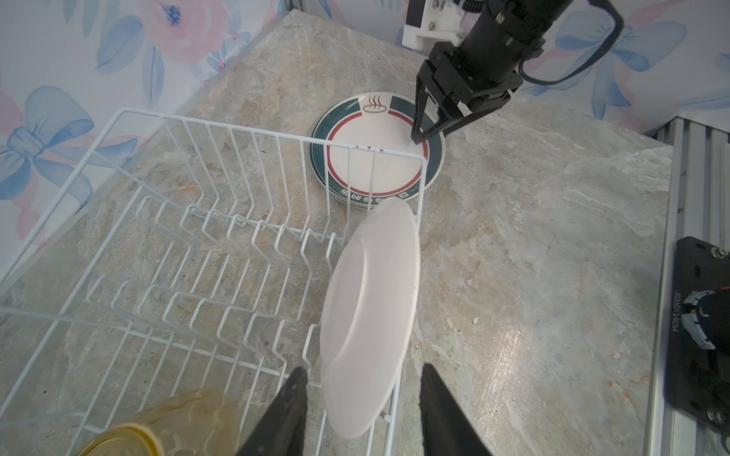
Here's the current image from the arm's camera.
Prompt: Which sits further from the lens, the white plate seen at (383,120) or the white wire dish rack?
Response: The white plate

